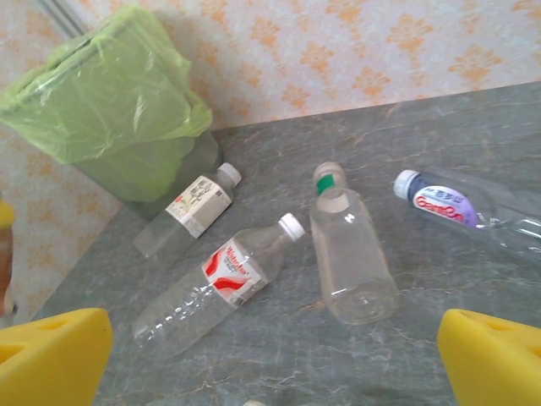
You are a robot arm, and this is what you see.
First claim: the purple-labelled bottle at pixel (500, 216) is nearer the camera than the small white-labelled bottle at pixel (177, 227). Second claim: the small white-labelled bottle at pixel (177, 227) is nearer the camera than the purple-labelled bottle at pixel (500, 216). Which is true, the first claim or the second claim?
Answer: the first claim
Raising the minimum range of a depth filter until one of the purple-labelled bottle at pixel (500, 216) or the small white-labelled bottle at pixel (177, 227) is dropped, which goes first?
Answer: the purple-labelled bottle
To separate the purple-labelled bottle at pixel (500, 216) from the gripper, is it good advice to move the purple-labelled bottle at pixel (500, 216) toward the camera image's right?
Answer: yes
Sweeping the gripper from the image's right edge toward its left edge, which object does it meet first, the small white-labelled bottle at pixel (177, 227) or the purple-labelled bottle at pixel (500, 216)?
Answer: the purple-labelled bottle
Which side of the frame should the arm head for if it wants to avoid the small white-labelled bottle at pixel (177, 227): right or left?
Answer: right
